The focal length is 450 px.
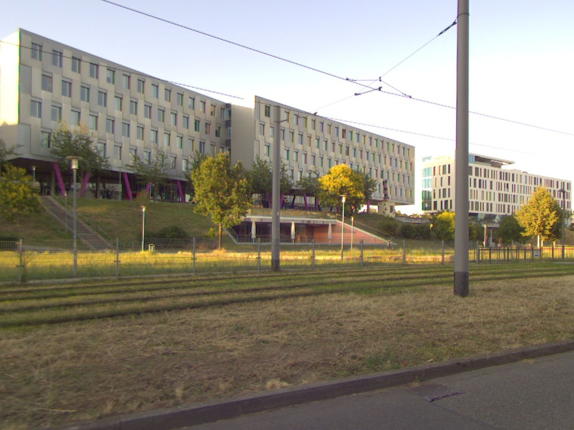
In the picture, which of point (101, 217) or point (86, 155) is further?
point (86, 155)

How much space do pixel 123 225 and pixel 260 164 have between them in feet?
107

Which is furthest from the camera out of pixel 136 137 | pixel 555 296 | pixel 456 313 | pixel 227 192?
pixel 136 137

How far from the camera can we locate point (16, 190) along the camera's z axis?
152 ft

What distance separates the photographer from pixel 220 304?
27.9 ft

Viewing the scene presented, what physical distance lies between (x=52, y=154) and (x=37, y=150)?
6.41 ft

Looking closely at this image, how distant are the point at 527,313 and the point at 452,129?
4.52m

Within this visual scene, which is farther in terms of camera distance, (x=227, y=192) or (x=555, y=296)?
(x=227, y=192)

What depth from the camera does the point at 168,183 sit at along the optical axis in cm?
6813

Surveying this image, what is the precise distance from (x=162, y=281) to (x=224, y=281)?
174 centimetres

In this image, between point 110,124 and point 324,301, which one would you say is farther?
point 110,124

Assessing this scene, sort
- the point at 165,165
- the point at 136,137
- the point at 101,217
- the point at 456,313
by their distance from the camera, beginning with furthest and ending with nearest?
the point at 136,137
the point at 165,165
the point at 101,217
the point at 456,313

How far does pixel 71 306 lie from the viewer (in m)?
8.05

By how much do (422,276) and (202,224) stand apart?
157ft

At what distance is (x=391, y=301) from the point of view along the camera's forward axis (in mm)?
8715

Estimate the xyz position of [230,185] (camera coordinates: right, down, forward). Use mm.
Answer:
(-4942, -2483, 39549)

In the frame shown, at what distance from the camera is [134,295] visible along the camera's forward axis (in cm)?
934

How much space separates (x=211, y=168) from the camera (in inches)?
1551

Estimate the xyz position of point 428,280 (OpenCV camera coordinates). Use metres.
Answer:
(3.98, 1.77, 12.38)

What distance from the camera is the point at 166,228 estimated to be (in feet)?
167

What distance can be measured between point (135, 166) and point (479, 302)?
6143 cm

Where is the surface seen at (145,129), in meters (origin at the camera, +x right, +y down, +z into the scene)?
(-23.41, -13.55, 75.03)

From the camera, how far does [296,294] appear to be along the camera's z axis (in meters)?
9.69
